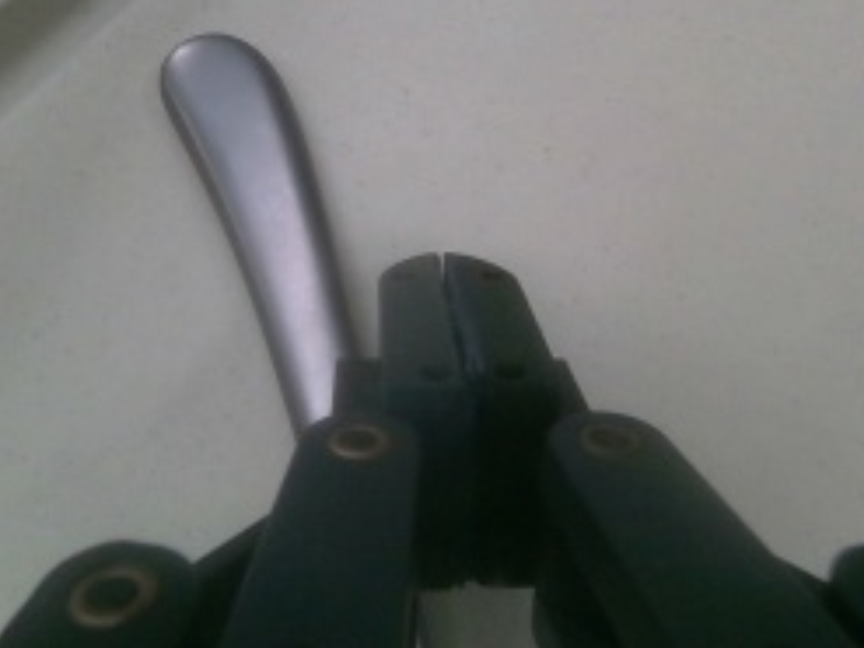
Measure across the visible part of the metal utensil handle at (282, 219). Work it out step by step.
Actual size ≈ 1.5 cm
Edges: (230, 240), (321, 204)
Apparent size = √((321 - 230)² + (240 - 204)²) = 98 px
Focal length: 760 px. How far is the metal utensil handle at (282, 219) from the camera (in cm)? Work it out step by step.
Depth = focal length × actual size / apparent size = 760 × 1.5 / 98 = 11.6 cm
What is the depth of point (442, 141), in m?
0.12
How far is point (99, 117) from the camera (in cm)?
12.3
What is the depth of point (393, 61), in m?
0.13
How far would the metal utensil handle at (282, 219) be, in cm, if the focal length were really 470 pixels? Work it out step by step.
Depth = focal length × actual size / apparent size = 470 × 1.5 / 98 = 7.2 cm
